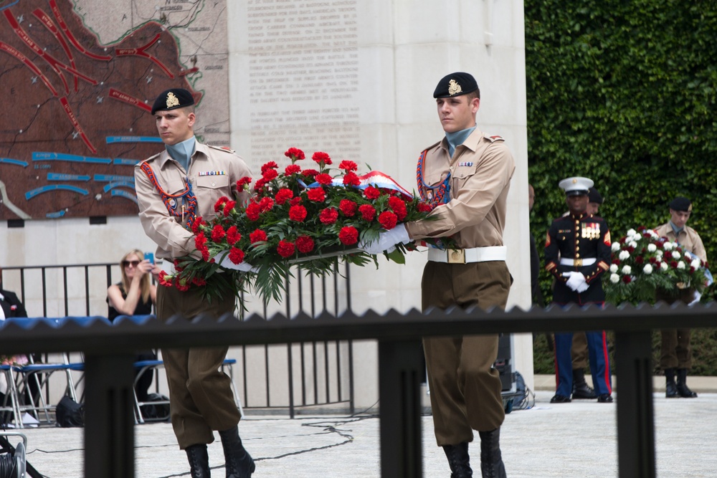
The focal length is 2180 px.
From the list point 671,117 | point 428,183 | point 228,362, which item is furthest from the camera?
point 671,117

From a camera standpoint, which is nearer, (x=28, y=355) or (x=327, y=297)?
(x=28, y=355)

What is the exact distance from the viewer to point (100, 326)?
3.19 meters

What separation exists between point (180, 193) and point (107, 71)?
30.0 ft

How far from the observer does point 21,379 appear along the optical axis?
19141 millimetres

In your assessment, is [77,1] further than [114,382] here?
Yes

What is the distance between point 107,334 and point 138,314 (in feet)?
52.3

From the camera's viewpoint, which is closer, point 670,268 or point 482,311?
point 482,311

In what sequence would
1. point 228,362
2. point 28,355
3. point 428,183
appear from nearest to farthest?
point 28,355 < point 428,183 < point 228,362

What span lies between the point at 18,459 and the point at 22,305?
928 centimetres

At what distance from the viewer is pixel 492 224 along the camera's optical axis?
10148 millimetres

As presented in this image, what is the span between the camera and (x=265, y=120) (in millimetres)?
19391

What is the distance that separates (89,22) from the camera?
20.0 meters

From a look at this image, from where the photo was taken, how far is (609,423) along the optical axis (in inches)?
207

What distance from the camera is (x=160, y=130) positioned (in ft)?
36.0

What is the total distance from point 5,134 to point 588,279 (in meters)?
5.56

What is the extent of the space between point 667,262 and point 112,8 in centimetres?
589

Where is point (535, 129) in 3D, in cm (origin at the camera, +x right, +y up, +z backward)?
(270, 168, -3341)

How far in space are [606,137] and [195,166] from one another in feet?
74.3

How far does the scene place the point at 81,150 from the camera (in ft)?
65.0

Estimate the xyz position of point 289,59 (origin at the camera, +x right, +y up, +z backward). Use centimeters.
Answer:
(-61, 159, -1930)

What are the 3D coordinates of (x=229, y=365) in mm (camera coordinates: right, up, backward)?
(-1132, -1117, -19203)

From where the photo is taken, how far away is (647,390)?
12.2 ft
